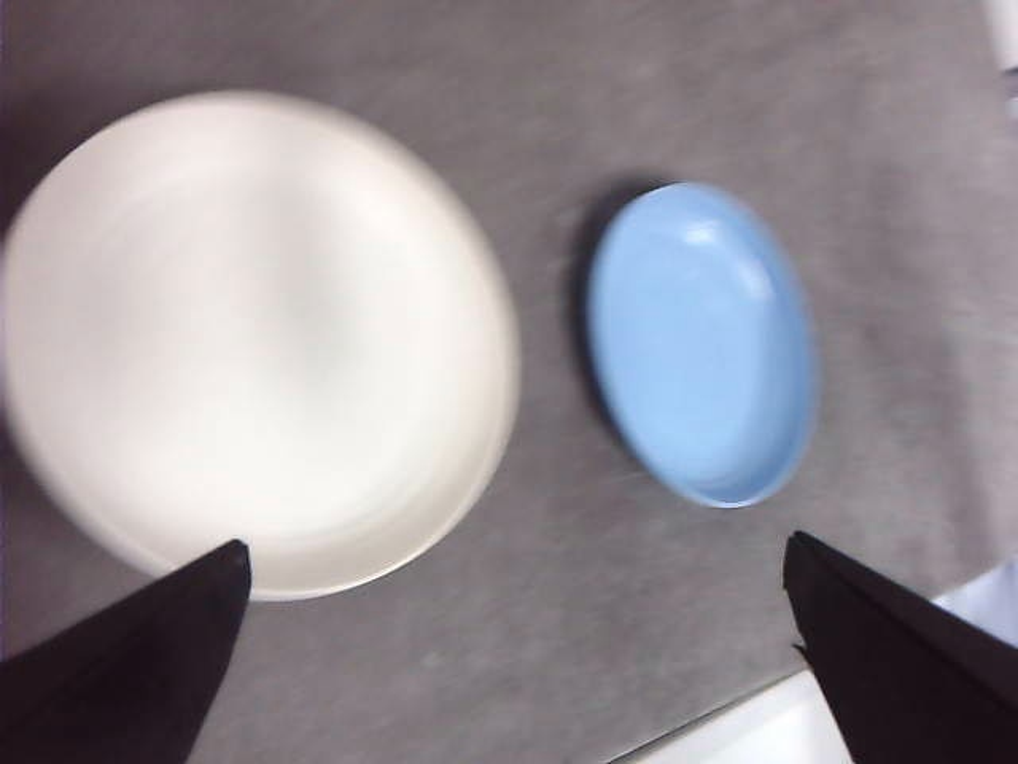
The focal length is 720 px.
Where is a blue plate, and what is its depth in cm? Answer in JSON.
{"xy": [703, 341], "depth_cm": 46.5}
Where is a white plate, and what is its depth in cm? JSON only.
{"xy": [256, 335], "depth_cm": 30.4}
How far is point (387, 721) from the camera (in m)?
0.314
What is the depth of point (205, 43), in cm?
31.5
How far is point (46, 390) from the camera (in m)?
0.252
